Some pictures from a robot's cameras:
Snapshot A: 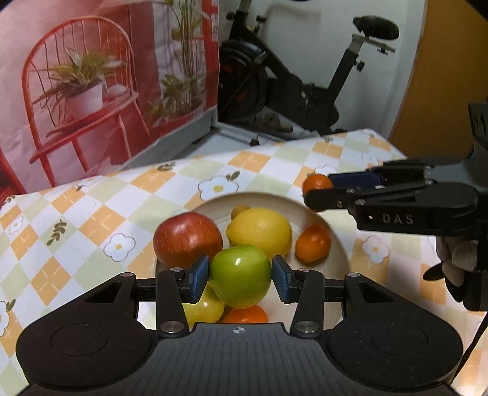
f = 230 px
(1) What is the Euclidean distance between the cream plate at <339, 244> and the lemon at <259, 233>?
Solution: 9.4 centimetres
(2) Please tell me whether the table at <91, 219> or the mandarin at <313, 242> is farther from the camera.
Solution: The table
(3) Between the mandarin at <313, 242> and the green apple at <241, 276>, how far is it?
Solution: 11.5 centimetres
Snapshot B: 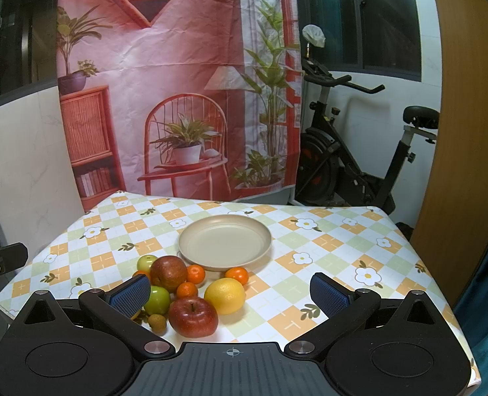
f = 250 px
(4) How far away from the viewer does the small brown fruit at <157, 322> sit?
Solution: 31.3 centimetres
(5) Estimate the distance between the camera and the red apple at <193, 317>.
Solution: 29.4 centimetres
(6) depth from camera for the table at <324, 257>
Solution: 48.5 centimetres
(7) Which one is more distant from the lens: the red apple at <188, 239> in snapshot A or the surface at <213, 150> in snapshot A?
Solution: The surface at <213, 150> in snapshot A
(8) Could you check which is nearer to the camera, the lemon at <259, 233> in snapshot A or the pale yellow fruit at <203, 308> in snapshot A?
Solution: The pale yellow fruit
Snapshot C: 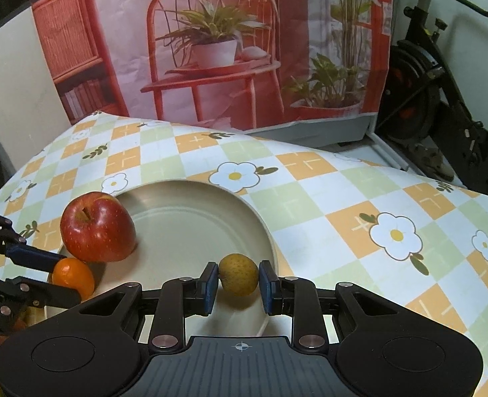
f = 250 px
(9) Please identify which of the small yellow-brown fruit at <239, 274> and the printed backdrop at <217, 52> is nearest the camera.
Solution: The small yellow-brown fruit
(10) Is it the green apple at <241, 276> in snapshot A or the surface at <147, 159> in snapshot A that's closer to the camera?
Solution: The green apple at <241, 276> in snapshot A
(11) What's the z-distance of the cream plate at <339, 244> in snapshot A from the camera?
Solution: 23.0 centimetres
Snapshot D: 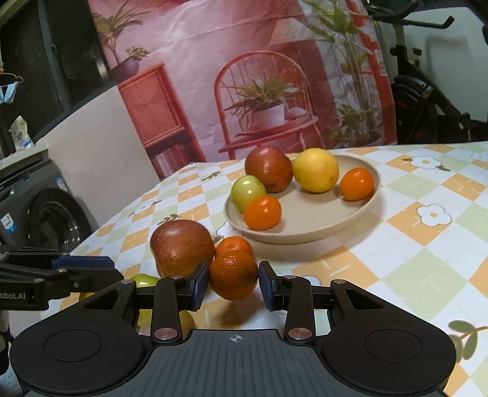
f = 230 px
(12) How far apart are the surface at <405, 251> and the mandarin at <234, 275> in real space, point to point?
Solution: 15.0 centimetres
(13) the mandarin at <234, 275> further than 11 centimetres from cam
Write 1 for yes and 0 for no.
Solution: 1
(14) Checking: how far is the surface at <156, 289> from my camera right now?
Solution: 8.8 centimetres
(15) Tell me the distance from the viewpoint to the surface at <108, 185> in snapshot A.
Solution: 32.6 centimetres
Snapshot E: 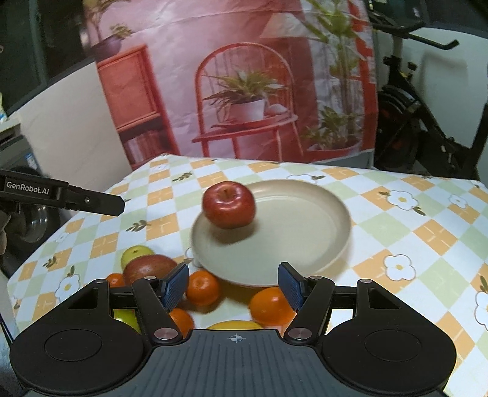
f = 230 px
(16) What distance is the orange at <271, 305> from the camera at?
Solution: 17.5 centimetres
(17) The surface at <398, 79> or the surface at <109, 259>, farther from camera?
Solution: The surface at <398, 79>
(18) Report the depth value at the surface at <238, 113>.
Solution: 86.2 centimetres
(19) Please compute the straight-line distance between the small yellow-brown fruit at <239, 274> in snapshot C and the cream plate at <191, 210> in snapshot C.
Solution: 11.1 centimetres
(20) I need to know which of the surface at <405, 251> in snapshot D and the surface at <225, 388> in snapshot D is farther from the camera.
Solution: The surface at <405, 251> in snapshot D
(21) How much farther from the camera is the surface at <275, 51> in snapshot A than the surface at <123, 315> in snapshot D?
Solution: 108.9 centimetres
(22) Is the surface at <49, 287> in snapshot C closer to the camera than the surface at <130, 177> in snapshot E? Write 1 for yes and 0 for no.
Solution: 1
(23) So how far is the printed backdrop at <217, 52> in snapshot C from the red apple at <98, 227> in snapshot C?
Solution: 71.3 centimetres
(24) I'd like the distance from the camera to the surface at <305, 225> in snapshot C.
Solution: 22.3 centimetres
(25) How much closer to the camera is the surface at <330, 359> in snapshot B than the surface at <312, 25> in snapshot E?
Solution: 64.2 centimetres
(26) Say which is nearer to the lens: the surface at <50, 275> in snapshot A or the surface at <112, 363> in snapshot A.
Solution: The surface at <112, 363> in snapshot A
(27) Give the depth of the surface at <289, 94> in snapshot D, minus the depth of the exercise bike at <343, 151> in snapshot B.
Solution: -50.6 centimetres
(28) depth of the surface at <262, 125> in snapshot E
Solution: 91.3 centimetres
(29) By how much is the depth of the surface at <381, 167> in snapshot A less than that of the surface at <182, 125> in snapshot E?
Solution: 64.7 centimetres
